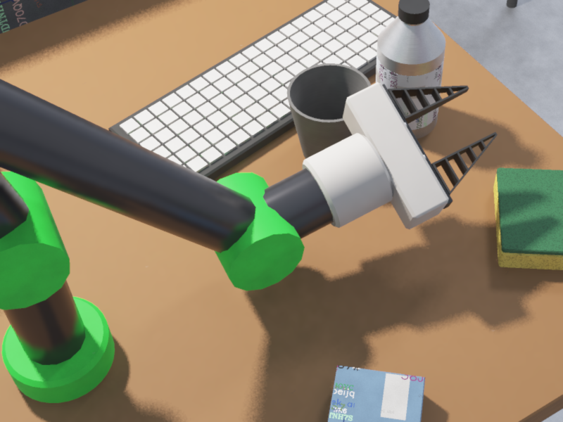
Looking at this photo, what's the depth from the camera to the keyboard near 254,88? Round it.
Around 103 cm.
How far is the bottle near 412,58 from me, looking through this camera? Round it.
Around 90 cm.
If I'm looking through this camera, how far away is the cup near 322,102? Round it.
Around 98 cm.
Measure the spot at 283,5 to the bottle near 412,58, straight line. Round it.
Around 29 cm.
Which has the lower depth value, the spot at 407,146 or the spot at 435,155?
The spot at 407,146.
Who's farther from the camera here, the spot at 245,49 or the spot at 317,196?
The spot at 245,49.
